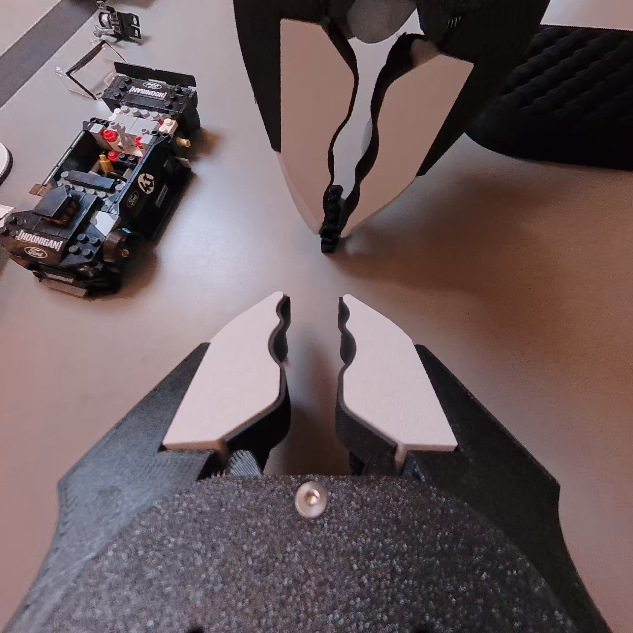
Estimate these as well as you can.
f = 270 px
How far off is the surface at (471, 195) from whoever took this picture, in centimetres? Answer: approx. 19.0 centimetres
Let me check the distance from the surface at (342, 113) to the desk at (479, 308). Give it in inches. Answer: approx. 5.2 inches
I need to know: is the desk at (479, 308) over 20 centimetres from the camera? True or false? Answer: false
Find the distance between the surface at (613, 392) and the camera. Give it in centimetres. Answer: approx. 14.7 centimetres
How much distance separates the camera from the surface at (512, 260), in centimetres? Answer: approx. 17.4 centimetres
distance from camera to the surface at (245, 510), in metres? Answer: approx. 0.047 metres
